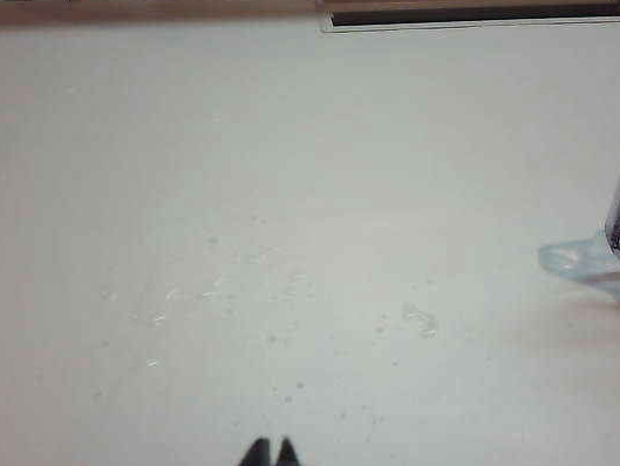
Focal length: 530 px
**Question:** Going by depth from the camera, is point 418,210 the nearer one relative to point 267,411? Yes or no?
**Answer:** no

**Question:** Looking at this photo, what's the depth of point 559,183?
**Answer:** 35.7 cm

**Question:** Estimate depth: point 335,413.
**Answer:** 22.8 cm

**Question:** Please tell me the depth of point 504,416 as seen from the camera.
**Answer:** 22.4 cm

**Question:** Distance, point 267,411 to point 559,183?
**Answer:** 25.2 cm

